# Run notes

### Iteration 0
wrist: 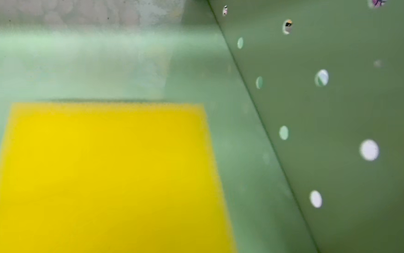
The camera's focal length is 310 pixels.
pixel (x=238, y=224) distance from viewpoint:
130 millimetres
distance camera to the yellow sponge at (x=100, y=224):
79 millimetres

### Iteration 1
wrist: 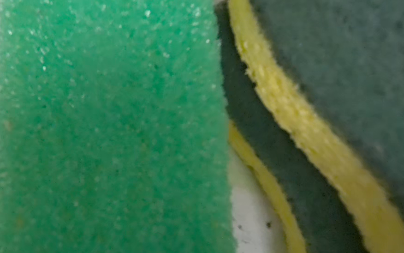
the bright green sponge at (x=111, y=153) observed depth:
79 millimetres

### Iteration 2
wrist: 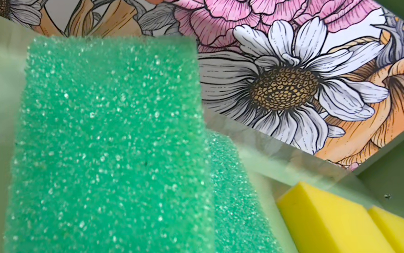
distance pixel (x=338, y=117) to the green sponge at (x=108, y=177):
585 millimetres
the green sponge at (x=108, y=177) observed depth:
85 millimetres
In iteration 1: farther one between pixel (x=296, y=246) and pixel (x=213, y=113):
Pixel (x=296, y=246)
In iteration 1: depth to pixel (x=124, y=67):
85 millimetres

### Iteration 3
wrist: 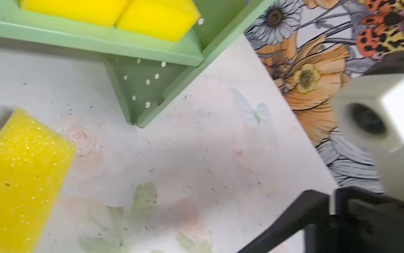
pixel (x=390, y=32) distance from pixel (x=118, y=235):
686 millimetres
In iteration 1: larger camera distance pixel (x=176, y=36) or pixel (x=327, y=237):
Pixel (x=327, y=237)
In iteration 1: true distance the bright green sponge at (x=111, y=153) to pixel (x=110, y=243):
21 millimetres
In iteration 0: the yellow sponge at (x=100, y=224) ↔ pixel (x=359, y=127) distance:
86 millimetres
